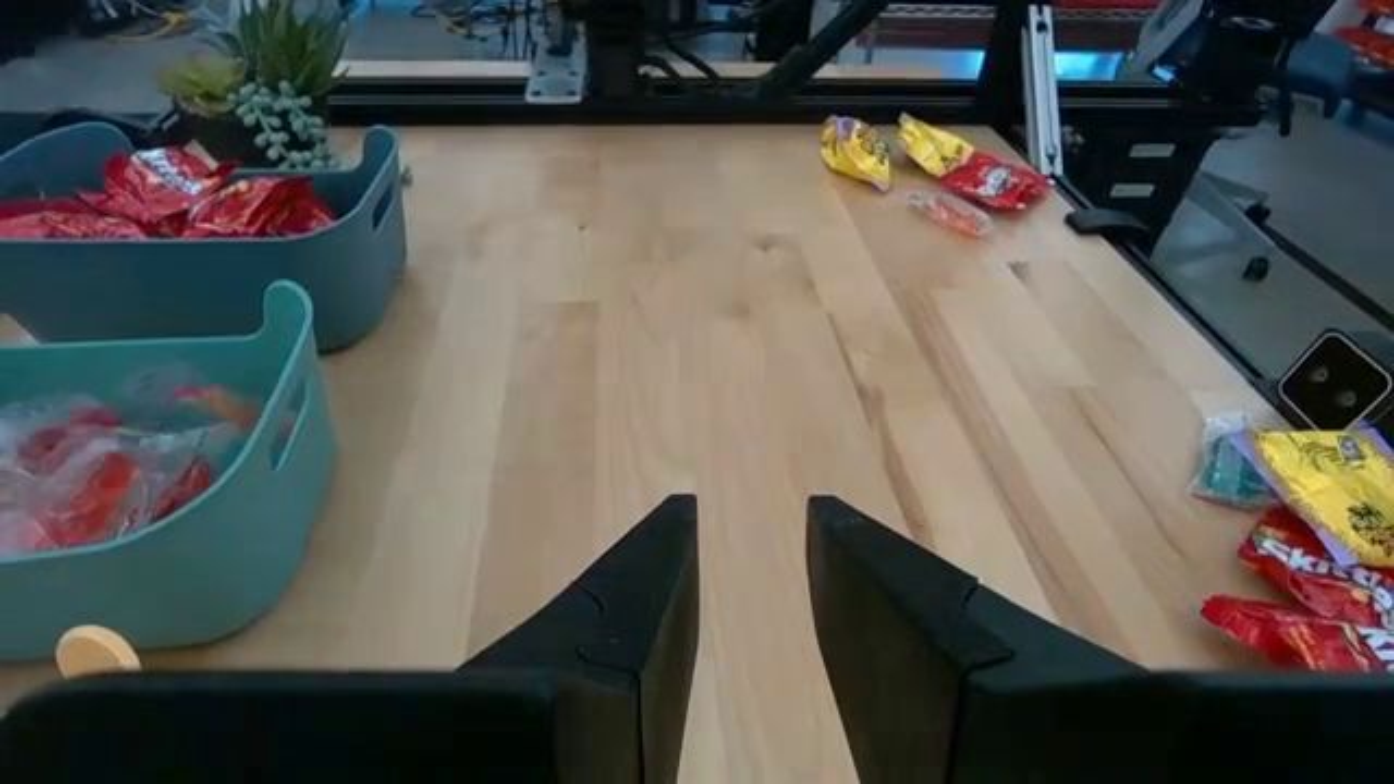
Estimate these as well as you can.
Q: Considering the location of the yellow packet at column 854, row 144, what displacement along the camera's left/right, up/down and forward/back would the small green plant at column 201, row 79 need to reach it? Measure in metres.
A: 0.472 m to the right, 0.018 m down, 0.081 m forward
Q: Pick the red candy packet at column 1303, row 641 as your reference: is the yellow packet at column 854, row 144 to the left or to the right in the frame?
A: left
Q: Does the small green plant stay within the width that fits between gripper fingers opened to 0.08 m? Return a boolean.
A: true
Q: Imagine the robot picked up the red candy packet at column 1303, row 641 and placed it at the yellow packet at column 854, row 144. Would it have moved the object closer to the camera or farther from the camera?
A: farther
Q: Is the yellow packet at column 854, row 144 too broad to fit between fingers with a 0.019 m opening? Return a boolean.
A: true
